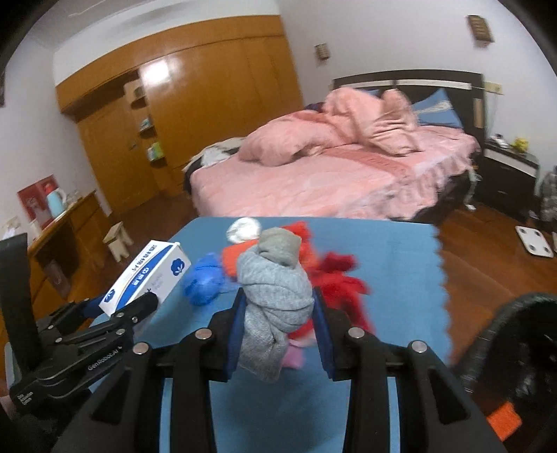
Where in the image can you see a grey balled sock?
(275, 290)

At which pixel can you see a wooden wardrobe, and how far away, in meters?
(195, 111), 2.519 meters

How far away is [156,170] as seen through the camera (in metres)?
2.75

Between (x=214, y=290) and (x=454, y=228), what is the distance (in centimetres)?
135.3

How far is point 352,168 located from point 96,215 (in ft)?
7.26

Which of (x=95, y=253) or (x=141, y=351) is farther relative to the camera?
(x=95, y=253)

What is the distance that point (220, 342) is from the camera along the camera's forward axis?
0.07 meters

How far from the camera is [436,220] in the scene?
3.124ft

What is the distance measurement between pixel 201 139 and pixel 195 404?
10.381ft

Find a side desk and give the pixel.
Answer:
(62, 230)

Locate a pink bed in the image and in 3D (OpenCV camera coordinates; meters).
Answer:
(313,174), at (0.134, -0.200, 0.803)

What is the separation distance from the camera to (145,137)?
2.48 m

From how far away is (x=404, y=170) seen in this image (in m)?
0.74

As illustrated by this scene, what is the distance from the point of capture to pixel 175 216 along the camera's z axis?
2202 mm

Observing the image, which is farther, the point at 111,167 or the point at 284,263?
the point at 111,167

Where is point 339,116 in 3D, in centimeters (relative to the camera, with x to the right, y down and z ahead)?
(35.1, -64.5, 110.3)

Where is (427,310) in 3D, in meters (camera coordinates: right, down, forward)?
(0.185, 0.101, 0.205)

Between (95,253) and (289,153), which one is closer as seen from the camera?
(289,153)

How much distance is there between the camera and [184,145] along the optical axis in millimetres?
2648

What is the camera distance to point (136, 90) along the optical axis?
2.09 metres

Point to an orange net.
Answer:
(232, 260)

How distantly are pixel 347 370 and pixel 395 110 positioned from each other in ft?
3.50

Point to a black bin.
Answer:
(516,353)
